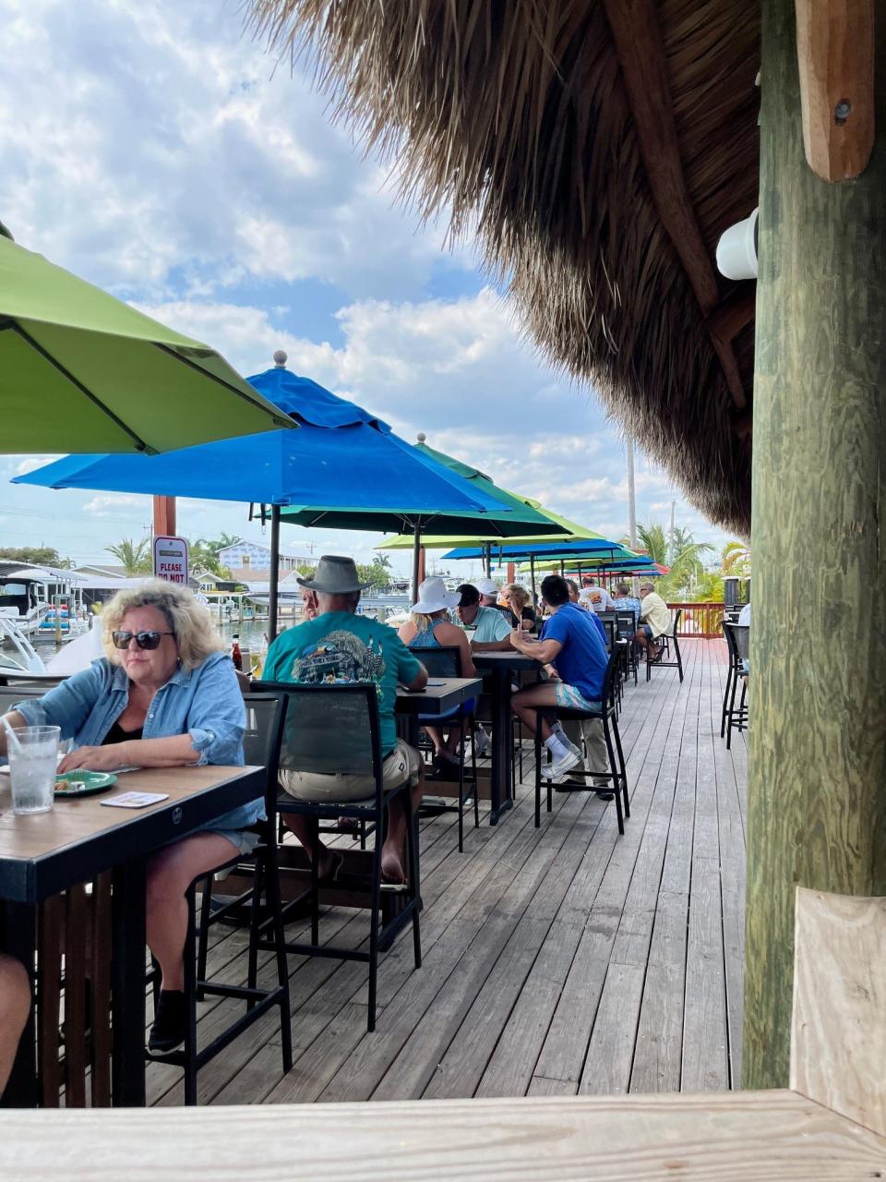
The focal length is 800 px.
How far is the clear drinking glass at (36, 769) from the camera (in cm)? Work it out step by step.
Endpoints: (32, 726), (34, 814)
True size ≈ 18.7 cm
Size in the image = √((34 - 32)² + (814 - 726)²) = 88 px
Distance = focal length × true size / size in the image = 800 × 18.7 / 88 = 170.0 cm
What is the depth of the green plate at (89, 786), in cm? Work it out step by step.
Endpoints: (54, 784), (115, 784)
True size ≈ 14.4 cm
Size in the image = 115 - 54 = 61 px
Distance = focal length × true size / size in the image = 800 × 14.4 / 61 = 188.9 cm
